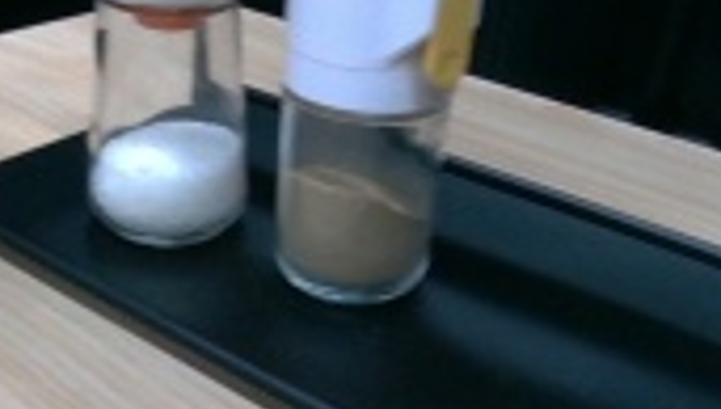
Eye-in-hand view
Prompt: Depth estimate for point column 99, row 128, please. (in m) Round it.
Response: 0.36

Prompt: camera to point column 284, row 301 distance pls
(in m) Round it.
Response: 0.35

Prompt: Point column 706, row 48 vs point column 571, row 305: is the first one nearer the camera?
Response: no

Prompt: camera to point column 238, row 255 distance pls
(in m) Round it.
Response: 0.37

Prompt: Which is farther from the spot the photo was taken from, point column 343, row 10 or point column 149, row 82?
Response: point column 149, row 82

